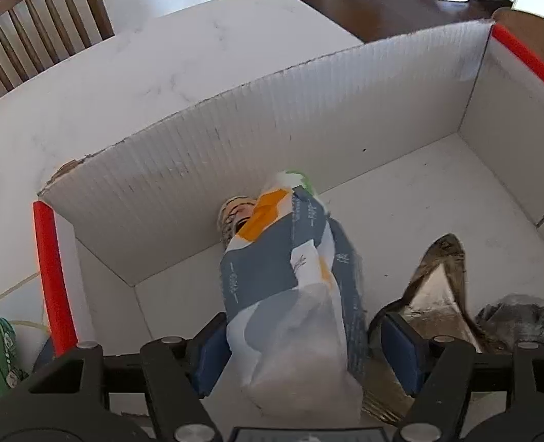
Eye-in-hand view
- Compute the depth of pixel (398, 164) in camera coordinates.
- About 27.7 cm.
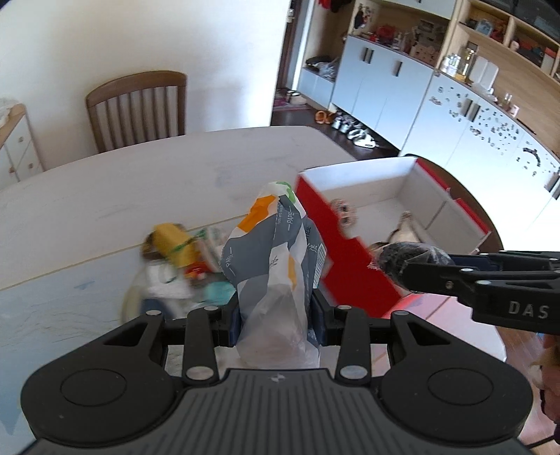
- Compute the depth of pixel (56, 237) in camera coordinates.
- About 33.3 cm.
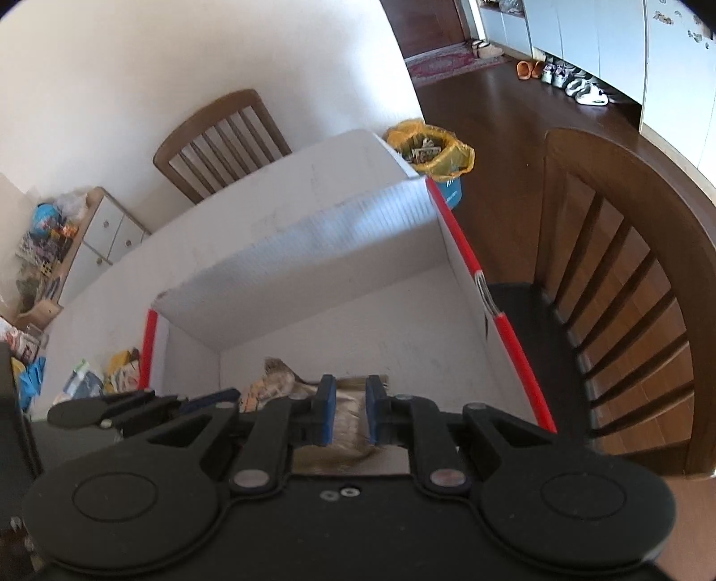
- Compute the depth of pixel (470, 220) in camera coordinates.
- About 126.8 cm.
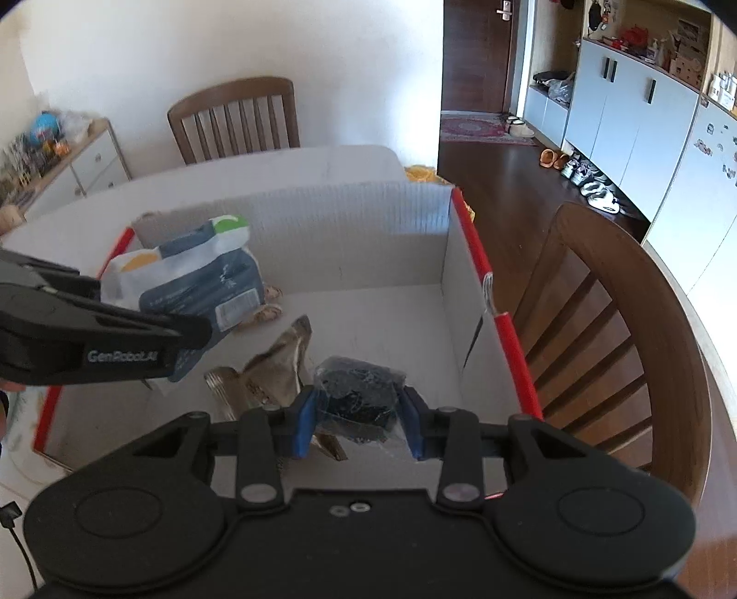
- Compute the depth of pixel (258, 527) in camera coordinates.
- About 4.8 cm.
